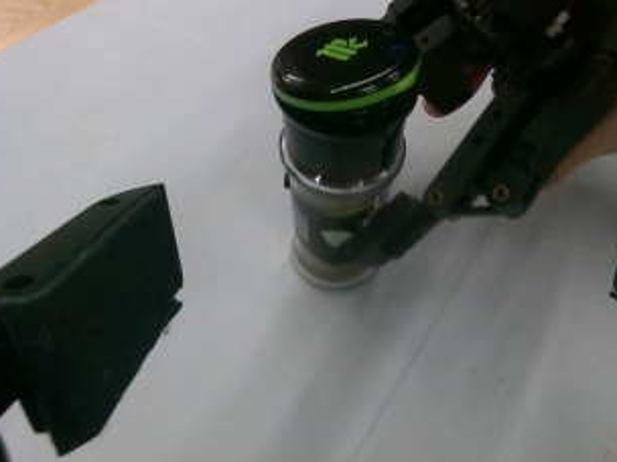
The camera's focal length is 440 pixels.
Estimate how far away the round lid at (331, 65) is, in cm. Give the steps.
Physical size ≈ 3.8 cm
Edges: (272, 65), (417, 65)
Size in pixels = 417 − 272 = 145 px
Distance from the camera = focal length × physical size / size in pixels = 440 × 3.8 / 145 = 11.5 cm
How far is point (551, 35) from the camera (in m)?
0.129
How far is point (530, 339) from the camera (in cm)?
20.1
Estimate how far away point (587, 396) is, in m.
0.190
